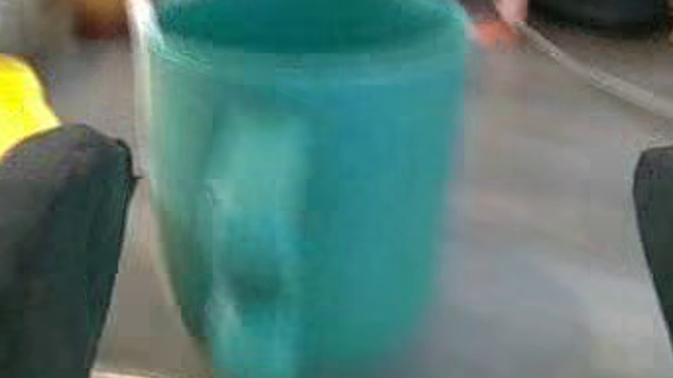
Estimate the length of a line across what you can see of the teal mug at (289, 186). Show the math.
True size ≈ 6.5 cm
Endpoints: (152, 186), (447, 186)
Size in pixels = 447 − 152 = 295 px
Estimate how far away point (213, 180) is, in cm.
15.4
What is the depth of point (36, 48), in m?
0.376
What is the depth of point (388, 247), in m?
0.165
